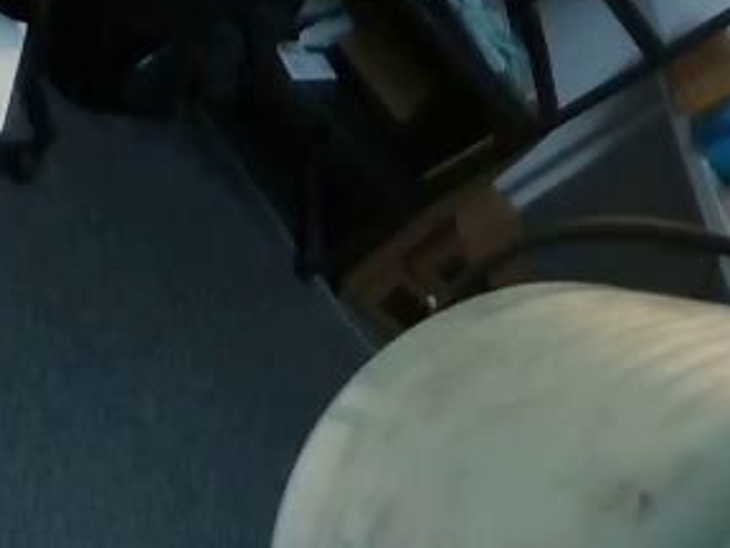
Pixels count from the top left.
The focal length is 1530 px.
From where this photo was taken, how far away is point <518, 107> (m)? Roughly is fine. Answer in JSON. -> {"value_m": 2.9}
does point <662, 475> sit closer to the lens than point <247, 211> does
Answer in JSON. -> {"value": true}
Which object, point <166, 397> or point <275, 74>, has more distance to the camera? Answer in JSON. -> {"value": "point <275, 74>"}
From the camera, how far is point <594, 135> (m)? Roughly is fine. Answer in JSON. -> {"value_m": 3.3}
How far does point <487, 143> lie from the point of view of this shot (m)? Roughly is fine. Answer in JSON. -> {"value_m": 3.0}
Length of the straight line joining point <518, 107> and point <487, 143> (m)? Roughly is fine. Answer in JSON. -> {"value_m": 0.1}
